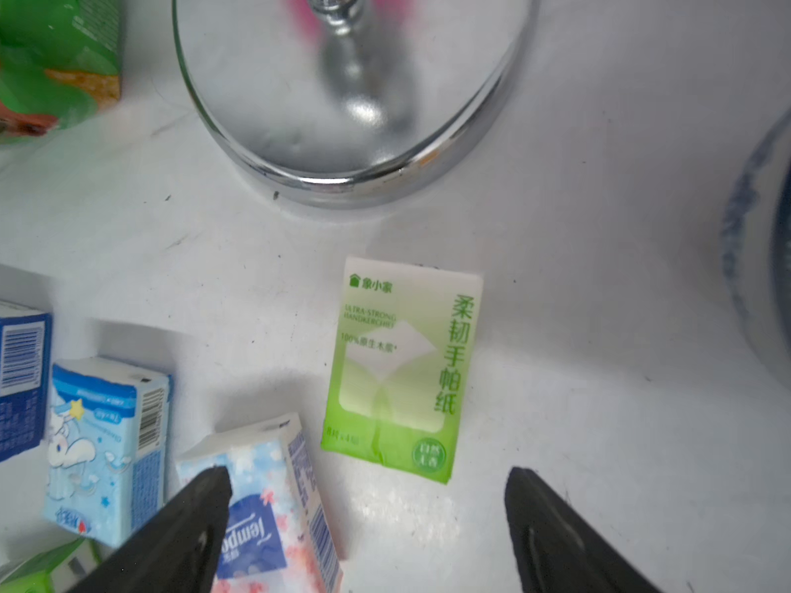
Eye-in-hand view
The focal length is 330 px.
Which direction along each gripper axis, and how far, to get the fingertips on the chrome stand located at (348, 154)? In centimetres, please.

0.9cm to the left; 7.6cm up; 8.0cm forward.

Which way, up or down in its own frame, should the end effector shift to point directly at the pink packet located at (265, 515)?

Down.

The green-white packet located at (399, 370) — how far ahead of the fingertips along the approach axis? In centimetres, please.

3.6cm.

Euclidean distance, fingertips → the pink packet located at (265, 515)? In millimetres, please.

70mm.

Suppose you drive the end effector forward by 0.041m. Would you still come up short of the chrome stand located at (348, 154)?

Yes.

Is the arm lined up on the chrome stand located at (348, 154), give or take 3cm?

No.

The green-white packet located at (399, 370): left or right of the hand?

Right.

